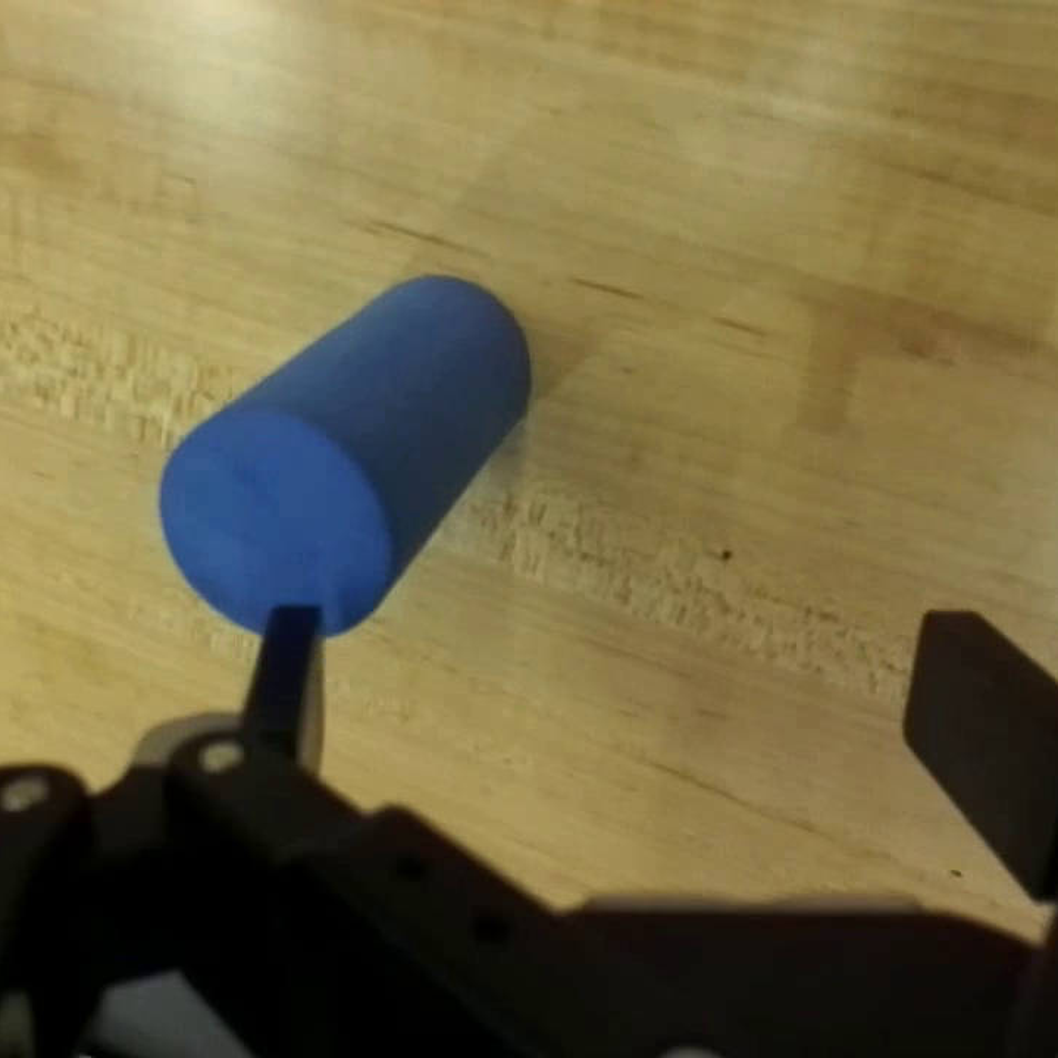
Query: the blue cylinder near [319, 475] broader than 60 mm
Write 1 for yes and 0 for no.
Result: 0
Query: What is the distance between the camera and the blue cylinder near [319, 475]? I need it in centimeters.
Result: 14.6 cm
